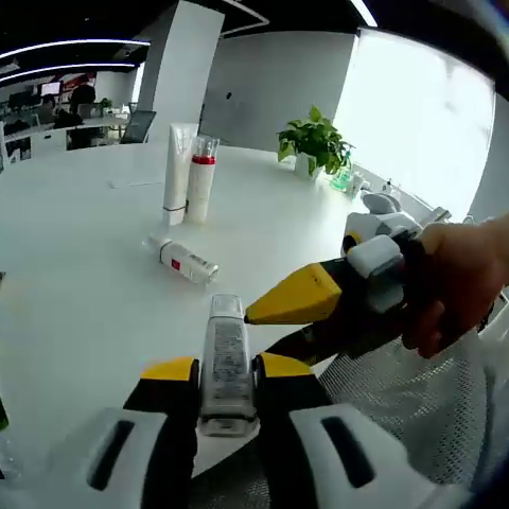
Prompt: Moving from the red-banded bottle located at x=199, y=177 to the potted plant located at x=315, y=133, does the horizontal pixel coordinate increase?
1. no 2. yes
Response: 2. yes

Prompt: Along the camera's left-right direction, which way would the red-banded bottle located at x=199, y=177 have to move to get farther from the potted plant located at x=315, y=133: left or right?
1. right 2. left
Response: 2. left

